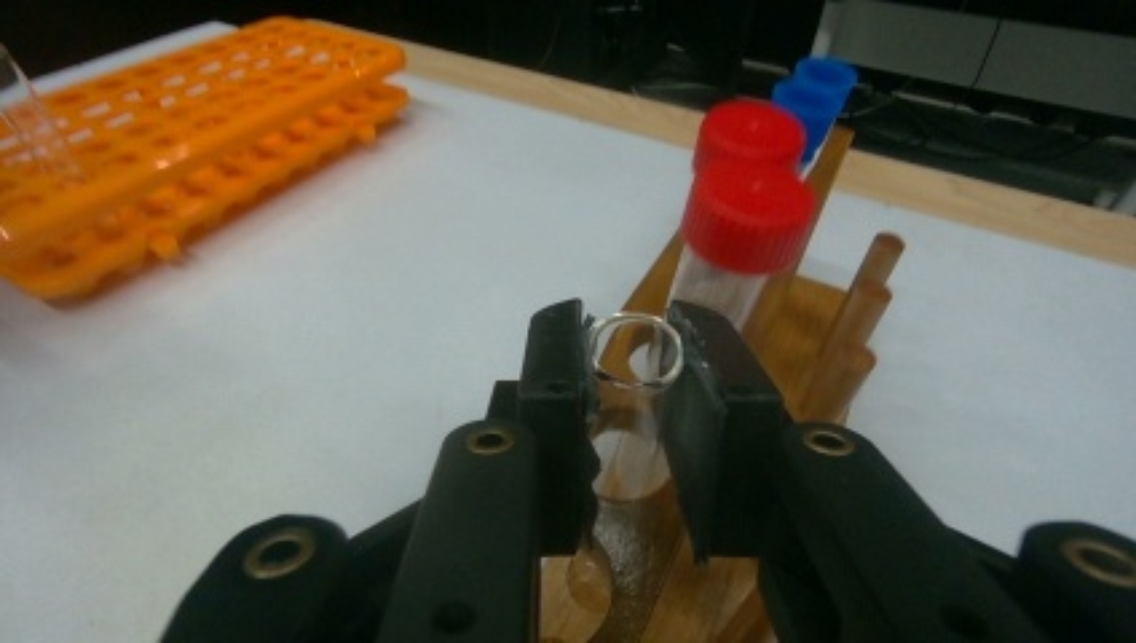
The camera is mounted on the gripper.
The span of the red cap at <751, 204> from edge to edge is 1.9 cm.
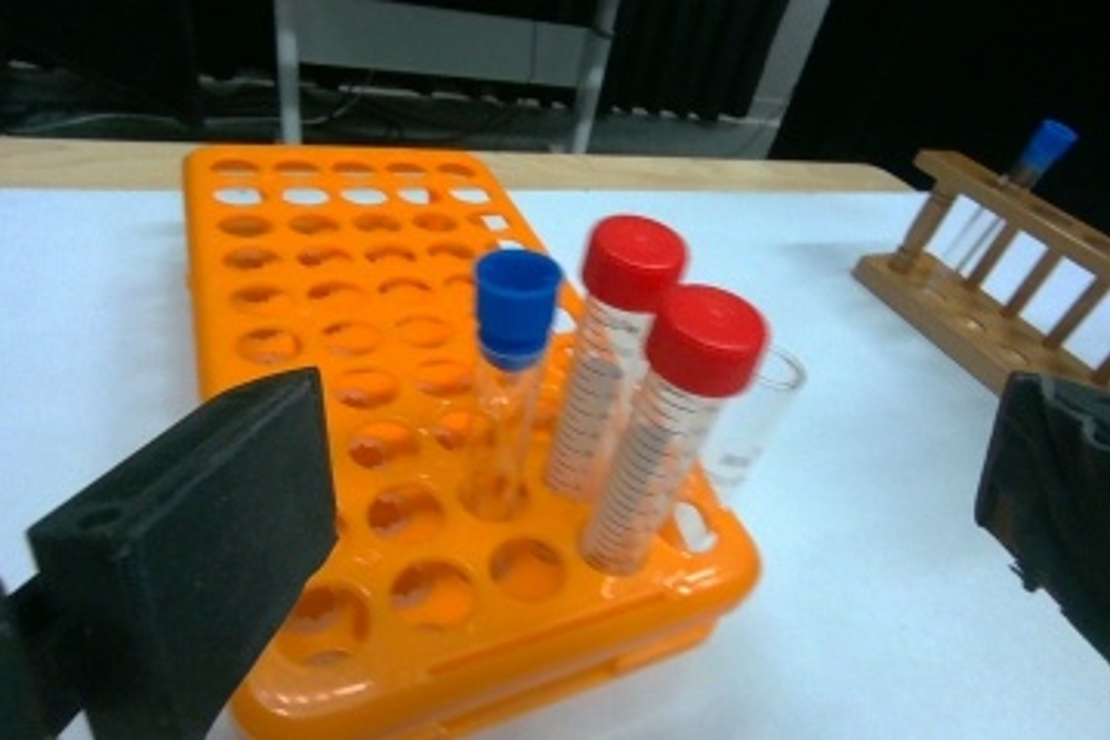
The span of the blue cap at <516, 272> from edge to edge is 1.4 cm.
